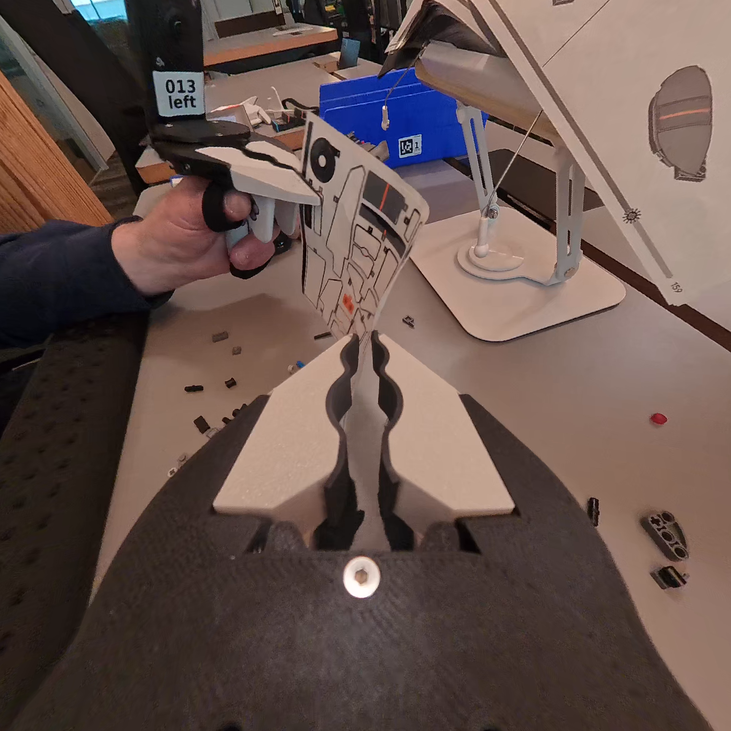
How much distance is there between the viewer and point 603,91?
0.139 metres

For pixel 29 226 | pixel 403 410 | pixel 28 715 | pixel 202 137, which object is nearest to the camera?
pixel 28 715

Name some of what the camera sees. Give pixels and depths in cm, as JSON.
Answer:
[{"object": "open instruction booklet", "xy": [593, 99], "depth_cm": 14.1}, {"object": "sheet", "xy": [356, 237], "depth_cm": 18.6}, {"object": "black perforated mat", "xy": [59, 435], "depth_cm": 25.3}]

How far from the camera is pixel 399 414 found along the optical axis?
8.8 cm

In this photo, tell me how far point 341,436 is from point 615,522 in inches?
8.10

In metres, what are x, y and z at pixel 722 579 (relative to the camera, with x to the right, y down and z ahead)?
(0.191, 0.115, 0.164)

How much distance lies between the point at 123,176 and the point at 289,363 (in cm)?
428.5

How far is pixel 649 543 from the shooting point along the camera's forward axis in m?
0.178

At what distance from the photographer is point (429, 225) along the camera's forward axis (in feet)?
1.388

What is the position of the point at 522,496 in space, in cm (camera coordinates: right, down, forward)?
(3.4, 2.8, 6.6)

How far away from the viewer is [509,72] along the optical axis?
19.1 centimetres

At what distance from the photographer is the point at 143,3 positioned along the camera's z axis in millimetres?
194

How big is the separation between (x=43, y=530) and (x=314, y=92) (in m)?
1.202

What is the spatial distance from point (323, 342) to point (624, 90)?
25.6cm

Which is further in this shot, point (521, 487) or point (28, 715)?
point (521, 487)

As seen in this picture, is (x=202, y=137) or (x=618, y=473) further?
(x=202, y=137)

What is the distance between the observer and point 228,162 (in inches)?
8.33

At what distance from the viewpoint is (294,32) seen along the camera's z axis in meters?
1.592
